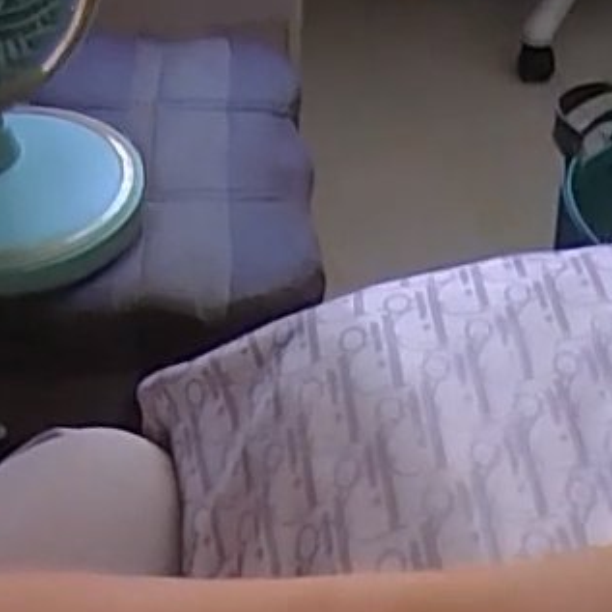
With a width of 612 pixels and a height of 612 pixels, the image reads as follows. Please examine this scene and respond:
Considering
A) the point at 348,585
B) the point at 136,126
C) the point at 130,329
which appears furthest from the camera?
the point at 136,126

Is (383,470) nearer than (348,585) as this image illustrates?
No

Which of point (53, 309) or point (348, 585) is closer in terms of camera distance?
point (348, 585)

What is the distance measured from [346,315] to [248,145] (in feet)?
1.289

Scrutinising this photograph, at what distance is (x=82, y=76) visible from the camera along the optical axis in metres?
0.979

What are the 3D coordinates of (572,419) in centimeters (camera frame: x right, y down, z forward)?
(12.5, 5.3, 51.5)

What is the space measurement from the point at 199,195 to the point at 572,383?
0.445 m

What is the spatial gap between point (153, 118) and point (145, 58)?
5.7 cm

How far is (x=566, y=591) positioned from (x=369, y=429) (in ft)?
0.723

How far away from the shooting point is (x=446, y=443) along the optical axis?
1.677 ft

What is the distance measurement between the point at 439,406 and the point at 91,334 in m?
0.366

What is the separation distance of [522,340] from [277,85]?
20.34 inches

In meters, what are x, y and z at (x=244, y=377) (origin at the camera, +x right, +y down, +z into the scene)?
(-0.033, 0.038, 0.586)

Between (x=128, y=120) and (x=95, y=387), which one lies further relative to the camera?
(x=128, y=120)

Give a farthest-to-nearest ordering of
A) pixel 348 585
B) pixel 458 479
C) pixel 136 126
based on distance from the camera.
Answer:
pixel 136 126, pixel 458 479, pixel 348 585

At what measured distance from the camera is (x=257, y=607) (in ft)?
1.126

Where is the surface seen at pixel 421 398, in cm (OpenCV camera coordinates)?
(5.5, 4.4, 52.0)

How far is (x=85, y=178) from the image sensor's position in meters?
0.867

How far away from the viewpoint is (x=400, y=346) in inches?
21.65

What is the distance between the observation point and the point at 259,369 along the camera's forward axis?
582 millimetres

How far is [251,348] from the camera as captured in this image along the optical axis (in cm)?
58.8

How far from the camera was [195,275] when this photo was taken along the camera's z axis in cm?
89.4

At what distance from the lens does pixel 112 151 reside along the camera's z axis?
0.866 meters
